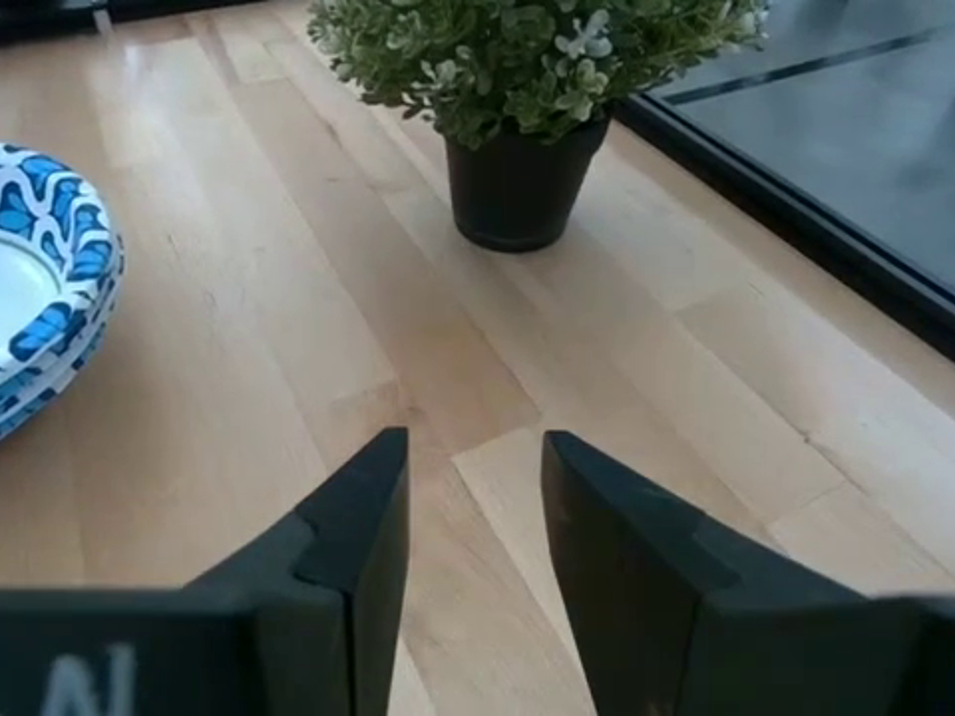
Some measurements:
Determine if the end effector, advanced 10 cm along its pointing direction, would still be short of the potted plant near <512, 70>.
yes

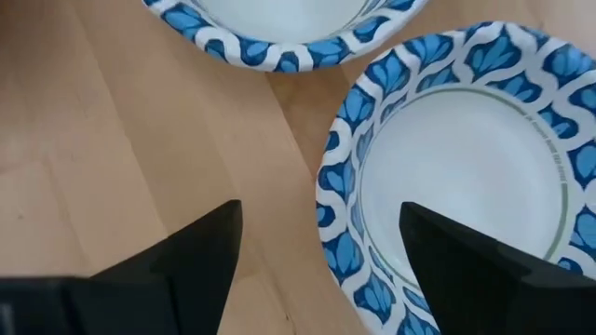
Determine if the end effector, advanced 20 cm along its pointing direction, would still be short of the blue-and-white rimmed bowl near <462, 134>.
no

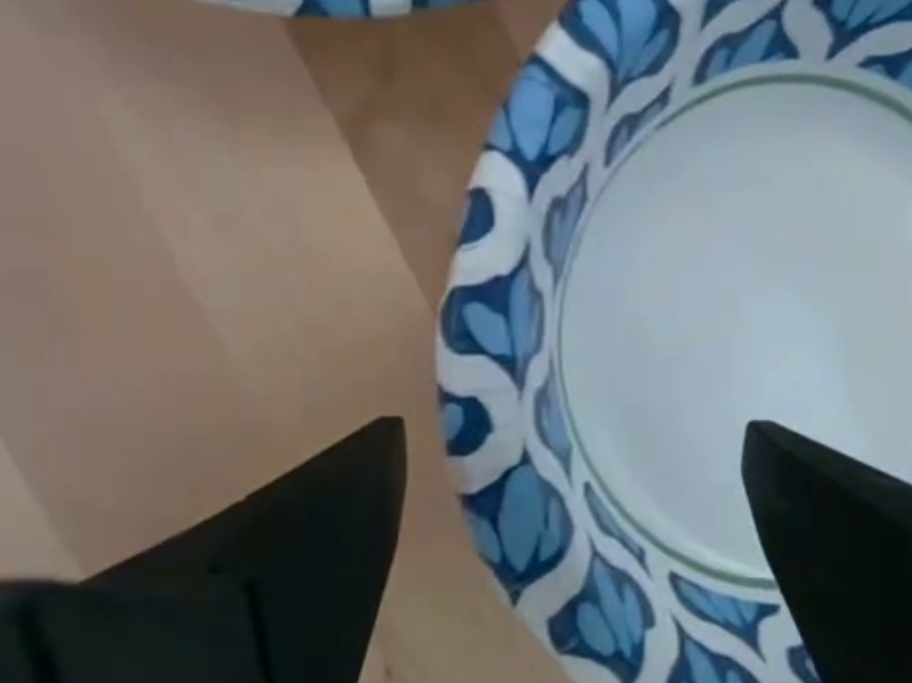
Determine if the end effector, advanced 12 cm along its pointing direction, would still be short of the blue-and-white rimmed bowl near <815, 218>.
no

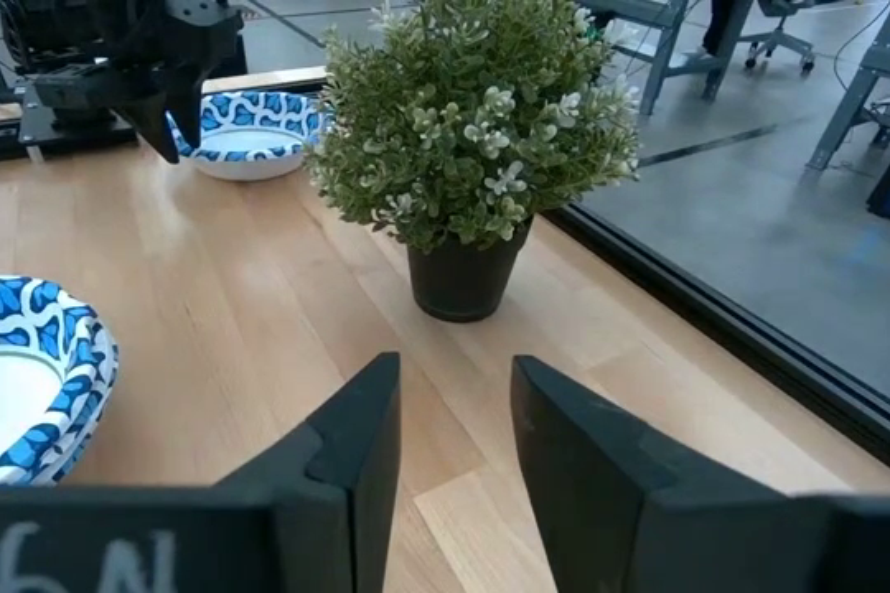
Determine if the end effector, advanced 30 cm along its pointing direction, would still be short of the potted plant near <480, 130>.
no

